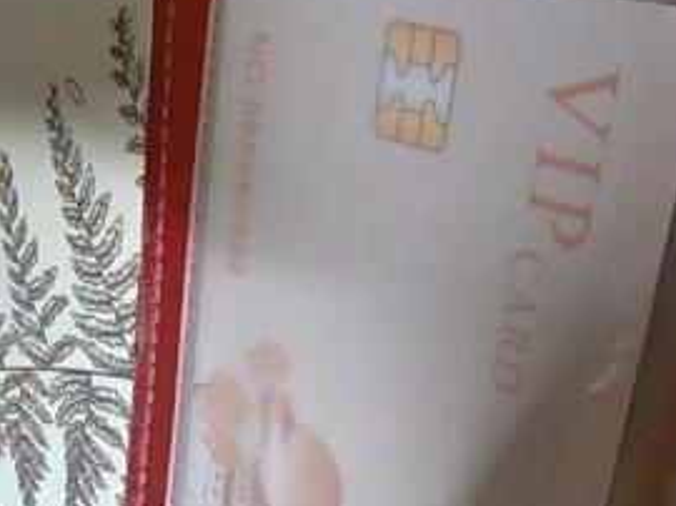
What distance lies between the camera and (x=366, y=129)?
10.9cm

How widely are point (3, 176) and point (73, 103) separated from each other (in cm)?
2.3

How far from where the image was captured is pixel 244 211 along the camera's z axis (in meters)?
0.124

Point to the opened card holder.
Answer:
[169,184]

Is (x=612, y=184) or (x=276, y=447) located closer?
(x=612, y=184)

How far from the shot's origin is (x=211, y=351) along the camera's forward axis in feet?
0.436

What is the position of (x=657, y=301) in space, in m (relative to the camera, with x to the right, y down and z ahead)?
(0.030, 0.005, 0.089)

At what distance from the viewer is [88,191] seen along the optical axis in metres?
0.147

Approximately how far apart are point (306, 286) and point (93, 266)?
4.4 centimetres

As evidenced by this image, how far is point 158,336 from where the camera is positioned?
0.141 metres

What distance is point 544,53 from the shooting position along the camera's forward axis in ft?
0.307

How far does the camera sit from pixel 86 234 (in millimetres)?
149

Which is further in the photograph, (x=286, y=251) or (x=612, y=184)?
(x=286, y=251)

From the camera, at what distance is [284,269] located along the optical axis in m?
0.121

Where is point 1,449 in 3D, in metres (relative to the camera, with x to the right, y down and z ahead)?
(-0.057, 0.034, 0.174)

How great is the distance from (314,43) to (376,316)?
0.032 metres

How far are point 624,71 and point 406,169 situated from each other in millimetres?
27

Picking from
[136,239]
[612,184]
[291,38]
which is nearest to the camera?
[612,184]
